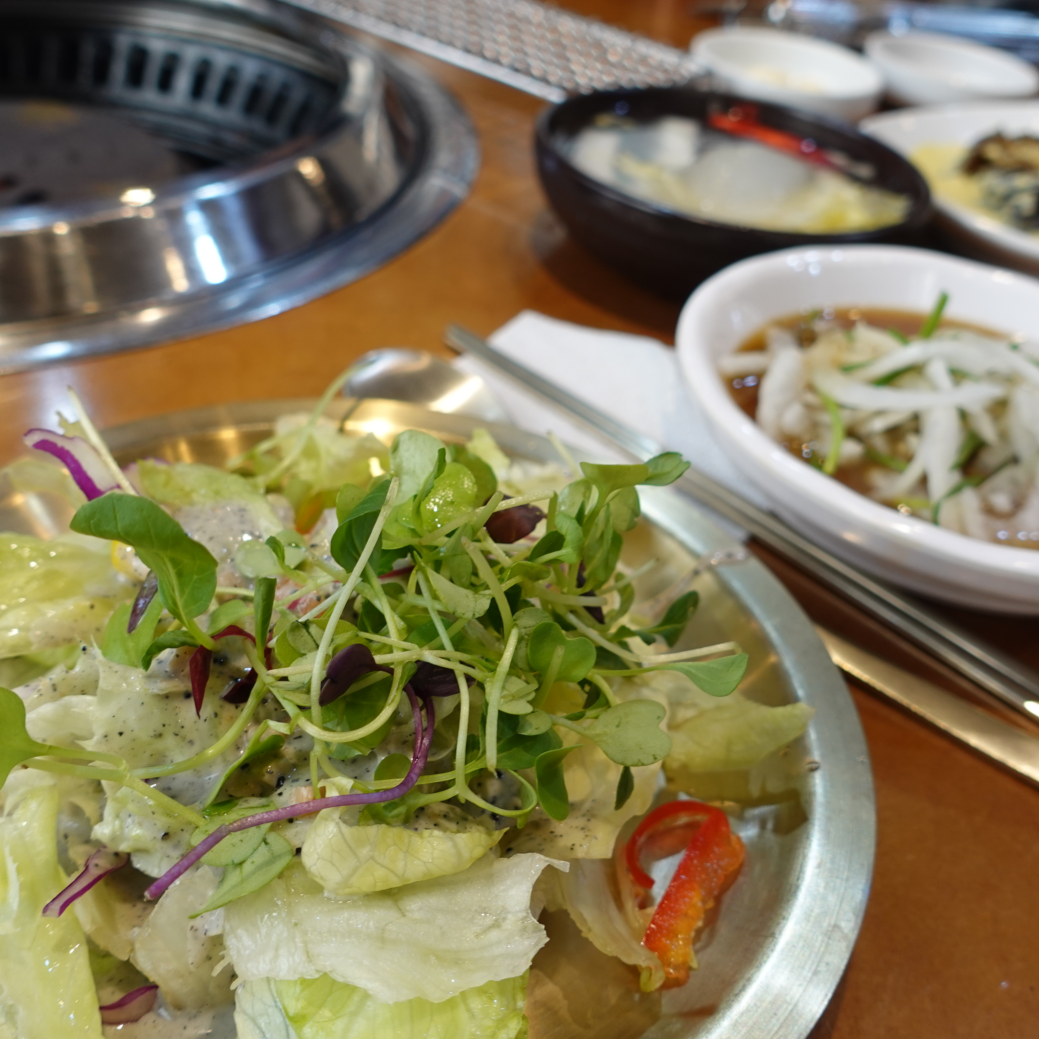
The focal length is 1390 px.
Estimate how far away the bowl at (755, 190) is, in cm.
44.5
